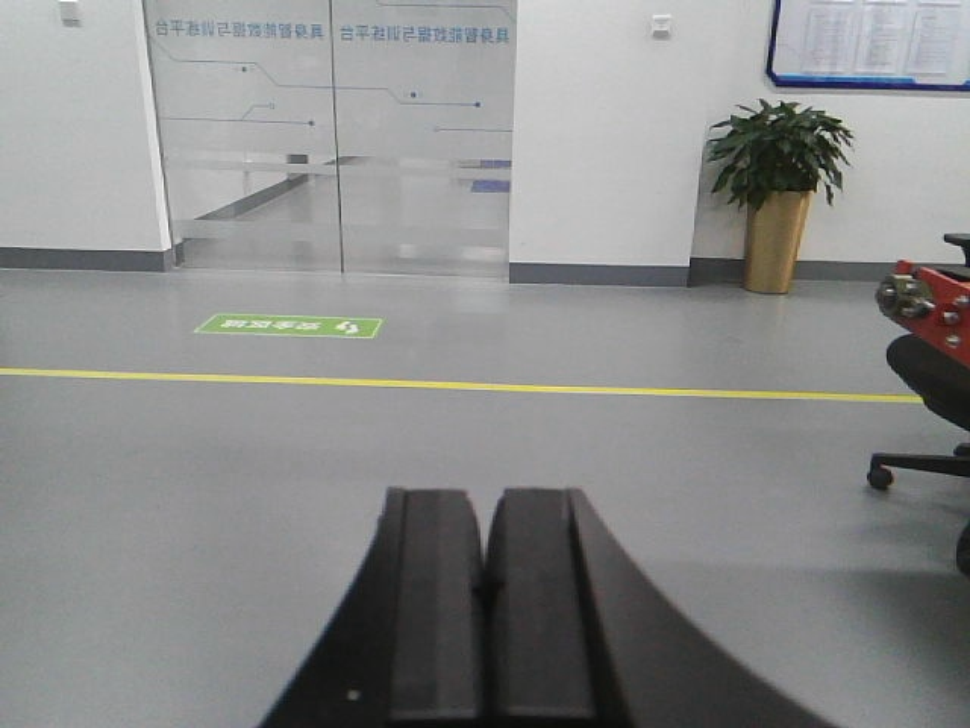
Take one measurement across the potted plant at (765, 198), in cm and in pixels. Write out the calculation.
Physical size ~ 92.1 cm
Endpoints: (742, 284), (791, 103)
Apparent size = sqrt((791 - 742)**2 + (284 - 103)**2) = 188 px
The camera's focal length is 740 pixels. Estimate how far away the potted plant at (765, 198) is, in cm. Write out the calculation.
Distance from the camera = focal length * physical size / apparent size = 740 * 92.1 / 188 = 362.5 cm
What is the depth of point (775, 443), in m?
2.221
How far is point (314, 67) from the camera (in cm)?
371.6
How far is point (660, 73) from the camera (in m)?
3.647
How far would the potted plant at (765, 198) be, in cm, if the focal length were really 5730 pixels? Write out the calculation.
Distance from the camera = focal length * physical size / apparent size = 5730 * 92.1 / 188 = 2807.1 cm
